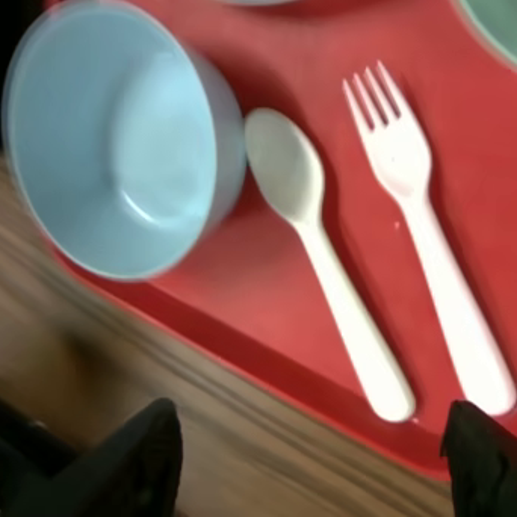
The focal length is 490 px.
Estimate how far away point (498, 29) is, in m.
0.163
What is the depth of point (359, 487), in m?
0.265
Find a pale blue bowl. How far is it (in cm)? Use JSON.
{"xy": [124, 121], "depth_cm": 26.2}
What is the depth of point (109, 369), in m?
0.318
